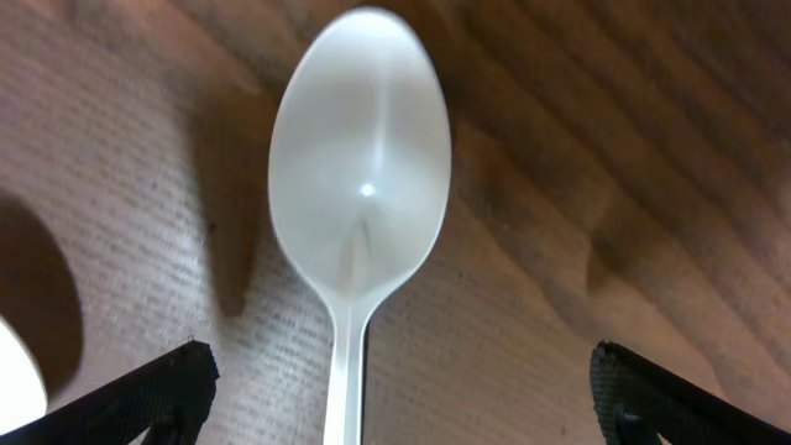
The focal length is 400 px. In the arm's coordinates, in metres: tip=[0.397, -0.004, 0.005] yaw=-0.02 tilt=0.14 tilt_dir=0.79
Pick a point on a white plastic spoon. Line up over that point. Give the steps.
White plastic spoon: pixel (361, 136)
Spot straight below the gripper: (389, 327)
Error right in the picture ≈ -0.007 m
Error up in the picture ≈ 0.053 m
Picture right, in the arm's axes = (cos(yaw), sin(yaw)) = (cos(-0.02), sin(-0.02)) = (1.000, -0.020)
Picture up, in the arm's axes = (-sin(yaw), cos(yaw)) = (0.020, 1.000)
Move = error right * picture right + error up * picture up = -0.007 * (1.000, -0.020) + 0.053 * (0.020, 1.000) = (-0.006, 0.053) m
Target = tip + move = (0.397, -0.004) + (-0.006, 0.053) = (0.391, 0.049) m
Distance to move = sqrt((-0.006)^2 + 0.053^2) = 0.053 m
Lined up already (within 0.02 m)? 0.053 >= 0.02, so no
